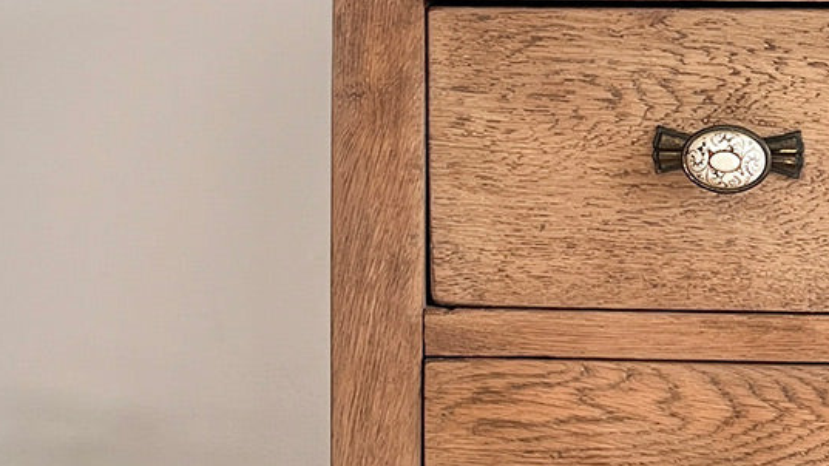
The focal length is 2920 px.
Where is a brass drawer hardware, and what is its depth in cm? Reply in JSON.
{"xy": [727, 156], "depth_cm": 140.5}
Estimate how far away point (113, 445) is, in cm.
197.2
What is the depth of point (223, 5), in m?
1.903
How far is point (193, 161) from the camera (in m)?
1.927
